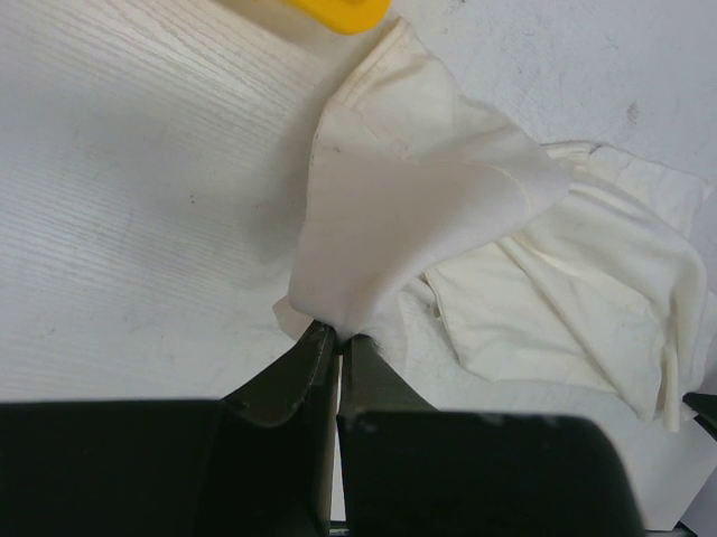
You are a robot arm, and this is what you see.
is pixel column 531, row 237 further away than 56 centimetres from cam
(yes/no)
no
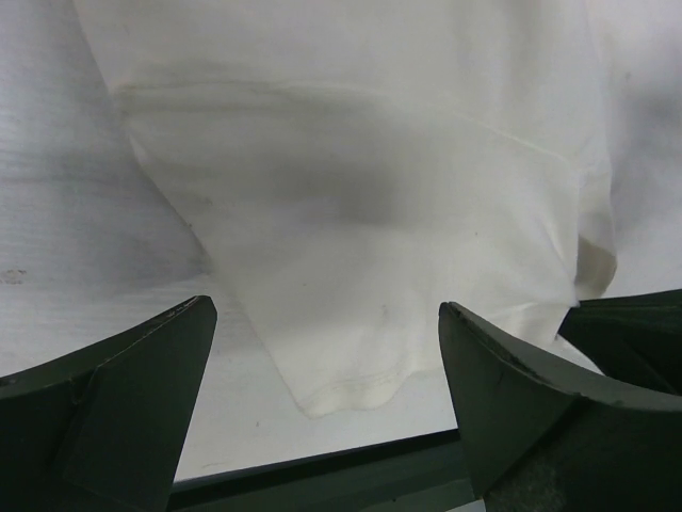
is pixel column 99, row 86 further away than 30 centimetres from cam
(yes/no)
no
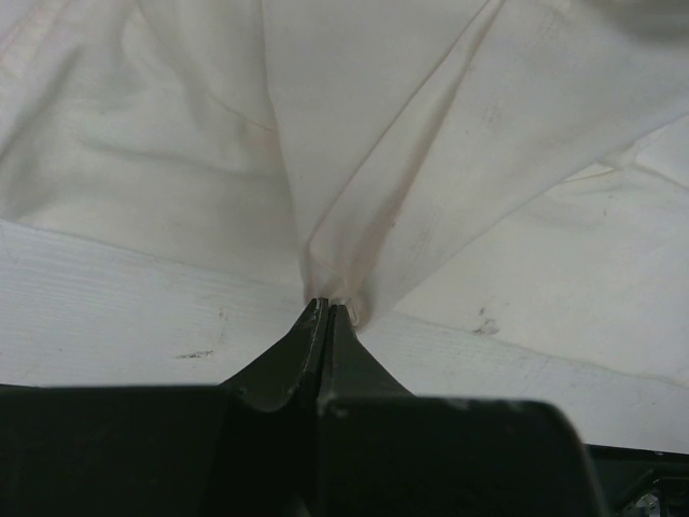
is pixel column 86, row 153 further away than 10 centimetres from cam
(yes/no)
yes
